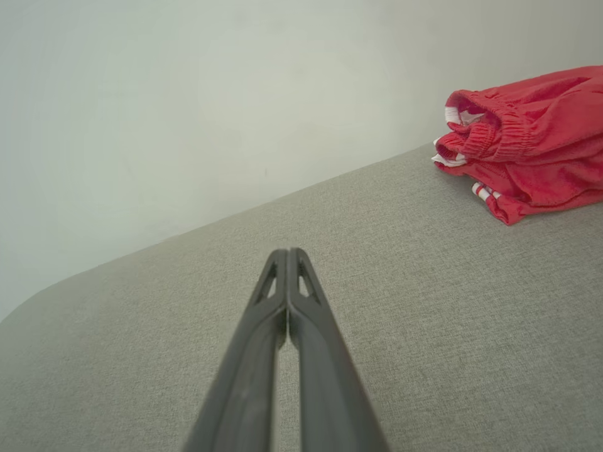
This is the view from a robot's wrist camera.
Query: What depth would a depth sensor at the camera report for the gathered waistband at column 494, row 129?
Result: 9.8 inches.
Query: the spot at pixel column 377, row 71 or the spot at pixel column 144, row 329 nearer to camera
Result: The spot at pixel column 144, row 329.
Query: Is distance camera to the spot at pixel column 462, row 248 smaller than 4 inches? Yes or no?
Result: No.
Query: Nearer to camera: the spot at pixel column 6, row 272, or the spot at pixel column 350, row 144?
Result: The spot at pixel column 350, row 144.
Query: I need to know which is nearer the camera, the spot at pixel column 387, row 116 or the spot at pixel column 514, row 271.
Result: The spot at pixel column 514, row 271.
